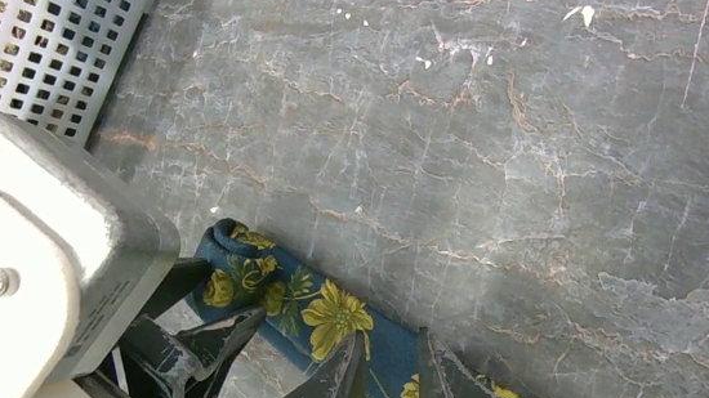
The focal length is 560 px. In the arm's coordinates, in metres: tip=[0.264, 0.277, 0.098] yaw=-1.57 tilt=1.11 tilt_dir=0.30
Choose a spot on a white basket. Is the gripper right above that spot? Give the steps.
White basket: pixel (44, 25)
Spot straight below the gripper: (507, 349)
Error right in the picture ≈ -0.257 m
Error up in the picture ≈ 0.193 m
Picture right, in the arm's axes = (cos(yaw), sin(yaw)) = (cos(-1.57), sin(-1.57)) = (0.001, -1.000)
Picture up, in the arm's axes = (-sin(yaw), cos(yaw)) = (1.000, 0.001)
Move = error right × picture right + error up × picture up = -0.257 × (0.001, -1.000) + 0.193 × (1.000, 0.001) = (0.193, 0.257) m
Goal = tip + move = (0.264, 0.277) + (0.193, 0.257) = (0.457, 0.534) m
Length of the move = √(0.193² + 0.257²) = 0.321 m
Lined up (within 0.02 m)? 0.321 ≥ 0.02, so no
